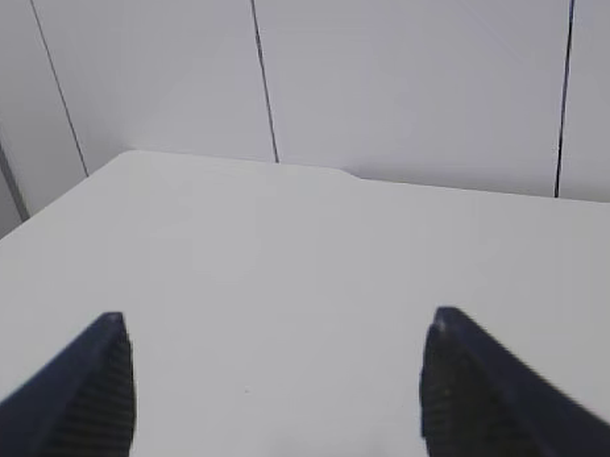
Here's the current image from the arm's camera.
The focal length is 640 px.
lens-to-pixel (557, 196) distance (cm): 86.0
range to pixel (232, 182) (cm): 98.4
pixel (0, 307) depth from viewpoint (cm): 78.1
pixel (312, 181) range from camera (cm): 95.4
